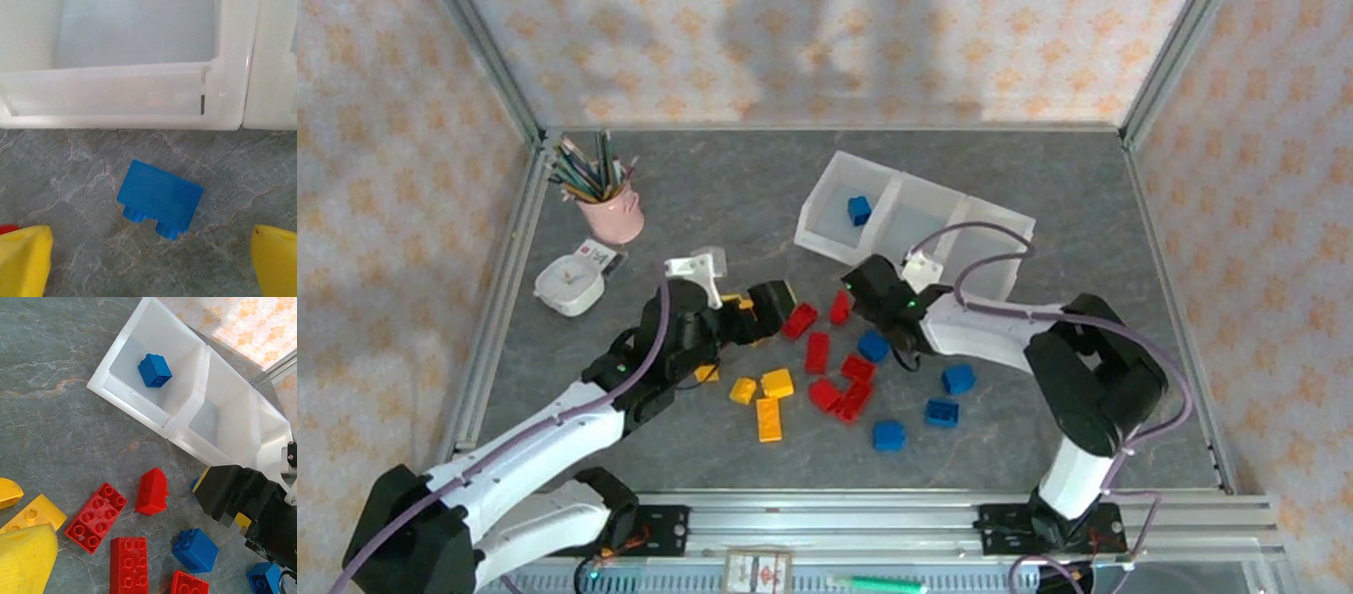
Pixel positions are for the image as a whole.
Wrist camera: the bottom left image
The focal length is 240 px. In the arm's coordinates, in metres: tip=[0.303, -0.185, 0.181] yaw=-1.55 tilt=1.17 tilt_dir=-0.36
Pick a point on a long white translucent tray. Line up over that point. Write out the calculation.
Long white translucent tray: pixel (133, 399)
Spot straight below the gripper: (45, 571)
Offset right in the image ≈ 0.042 m
Offset up in the image ≈ 0.187 m
Image right, in the arm's axes = (cos(yaw), sin(yaw)) = (cos(-1.55), sin(-1.55)) = (0.021, -1.000)
Image up, in the arm's axes = (-sin(yaw), cos(yaw)) = (1.000, 0.021)
Move = offset right * image right + offset up * image up = 0.042 * (0.021, -1.000) + 0.187 * (1.000, 0.021) = (0.188, -0.038) m
New position = tip + move = (0.303, -0.185) + (0.188, -0.038) = (0.491, -0.223) m
Distance to move = sqrt(0.188^2 + (-0.038)^2) = 0.192 m
Lined up before the move (within 0.02 m)? 0.192 >= 0.02, so no
